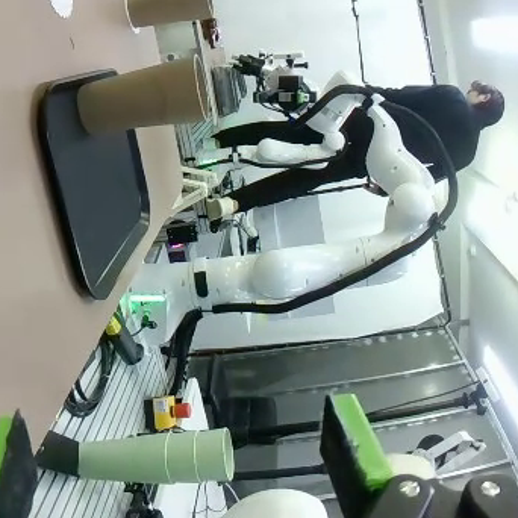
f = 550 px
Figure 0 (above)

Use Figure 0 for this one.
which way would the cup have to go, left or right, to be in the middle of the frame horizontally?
Right.
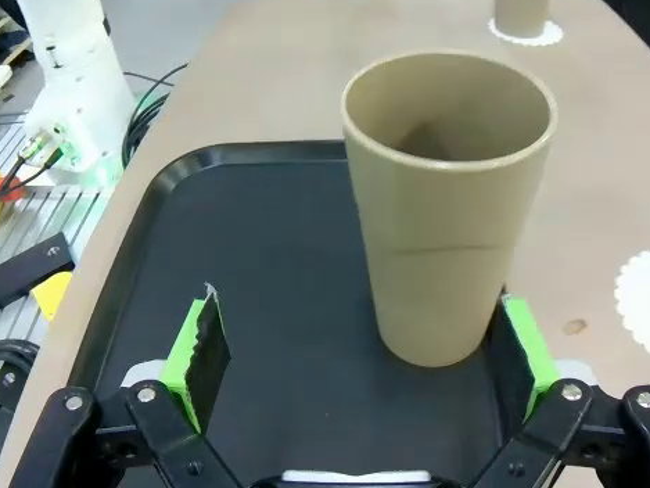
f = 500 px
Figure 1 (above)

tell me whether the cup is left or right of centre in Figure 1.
Right.
